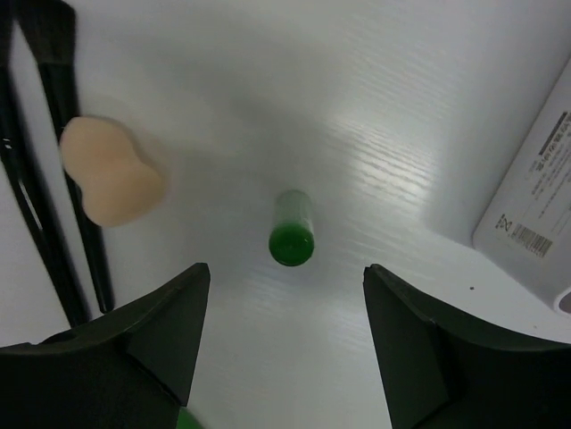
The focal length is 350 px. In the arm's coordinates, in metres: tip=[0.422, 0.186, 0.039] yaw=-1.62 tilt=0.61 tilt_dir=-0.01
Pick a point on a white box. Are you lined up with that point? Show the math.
White box: at (535, 170)
Going straight down, the gripper lands at: (289, 233)
Error right in the image ≈ 0.121 m
Error up in the image ≈ 0.038 m
Image right, in the arm's axes = (cos(yaw), sin(yaw)) = (cos(-1.62), sin(-1.62)) = (-0.049, -0.999)
Image up, in the arm's axes = (-sin(yaw), cos(yaw)) = (0.999, -0.049)
Move = error right × image right + error up × image up = 0.121 × (-0.049, -0.999) + 0.038 × (0.999, -0.049) = (0.032, -0.123) m
Target = tip + move = (0.422, 0.186) + (0.032, -0.123) = (0.454, 0.063) m
Distance to move = √(0.032² + (-0.123)²) = 0.127 m
Lined up (within 0.02 m)? 0.127 ≥ 0.02, so no
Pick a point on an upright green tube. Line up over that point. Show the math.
Upright green tube: at (291, 229)
Going straight down, the gripper lands at: (289, 233)
Error right in the image ≈ 0.003 m
Error up in the image ≈ 0.021 m
Image right, in the arm's axes = (cos(yaw), sin(yaw)) = (cos(-1.62), sin(-1.62)) = (-0.049, -0.999)
Image up, in the arm's axes = (-sin(yaw), cos(yaw)) = (0.999, -0.049)
Move = error right × image right + error up × image up = 0.003 × (-0.049, -0.999) + 0.021 × (0.999, -0.049) = (0.021, -0.004) m
Target = tip + move = (0.422, 0.186) + (0.021, -0.004) = (0.443, 0.182) m
Distance to move = √(0.021² + (-0.004)²) = 0.021 m
Lined up already (within 0.02 m)? 0.021 ≥ 0.02, so no
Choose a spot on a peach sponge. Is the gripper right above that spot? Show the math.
Peach sponge: at (111, 172)
Going straight down, the gripper lands at: (289, 233)
Error right in the image ≈ -0.083 m
Error up in the image ≈ 0.039 m
Image right, in the arm's axes = (cos(yaw), sin(yaw)) = (cos(-1.62), sin(-1.62)) = (-0.049, -0.999)
Image up, in the arm's axes = (-sin(yaw), cos(yaw)) = (0.999, -0.049)
Move = error right × image right + error up × image up = -0.083 × (-0.049, -0.999) + 0.039 × (0.999, -0.049) = (0.043, 0.081) m
Target = tip + move = (0.422, 0.186) + (0.043, 0.081) = (0.465, 0.267) m
Distance to move = √(0.043² + 0.081²) = 0.092 m
Lined up (within 0.02 m)? 0.092 ≥ 0.02, so no
